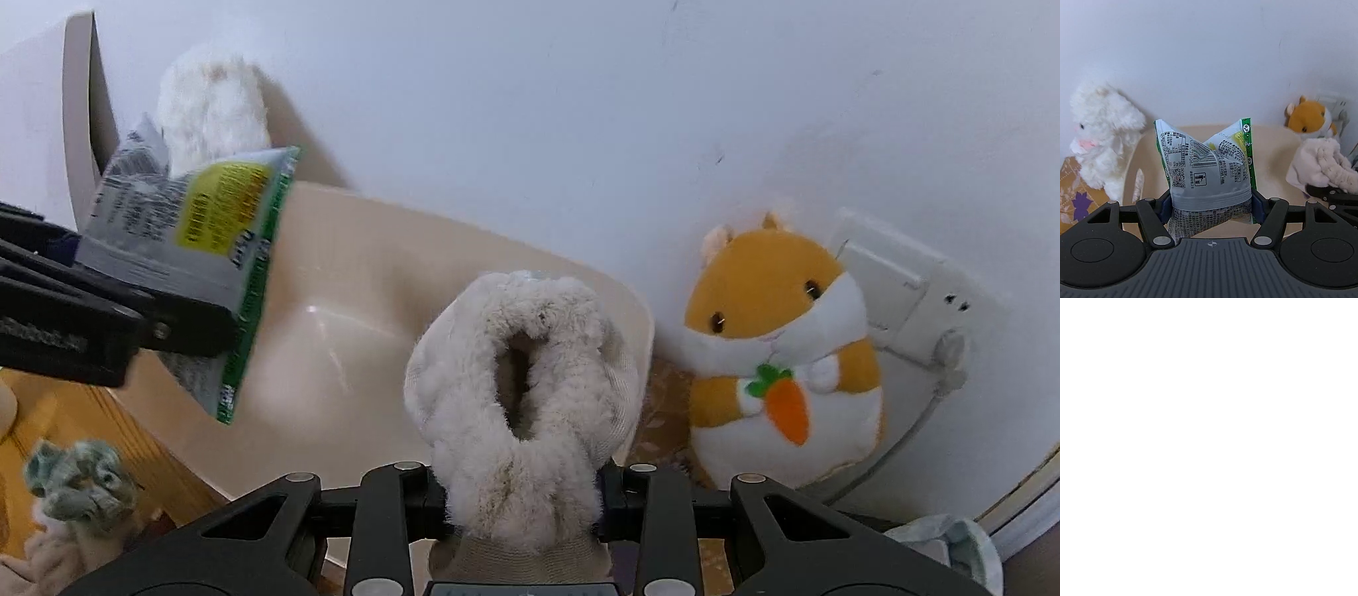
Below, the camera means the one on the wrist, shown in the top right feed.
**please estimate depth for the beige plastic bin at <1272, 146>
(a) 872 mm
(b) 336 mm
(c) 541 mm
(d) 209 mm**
(b)

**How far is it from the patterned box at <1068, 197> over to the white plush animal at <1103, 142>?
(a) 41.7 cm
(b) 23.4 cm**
(b)

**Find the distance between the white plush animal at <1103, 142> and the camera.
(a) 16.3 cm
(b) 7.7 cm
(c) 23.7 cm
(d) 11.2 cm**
(c)

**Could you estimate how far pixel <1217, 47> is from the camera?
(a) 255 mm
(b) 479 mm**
(a)

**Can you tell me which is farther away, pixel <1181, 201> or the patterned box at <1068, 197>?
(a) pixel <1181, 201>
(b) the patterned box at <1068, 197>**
(b)

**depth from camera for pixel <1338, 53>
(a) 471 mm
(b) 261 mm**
(b)

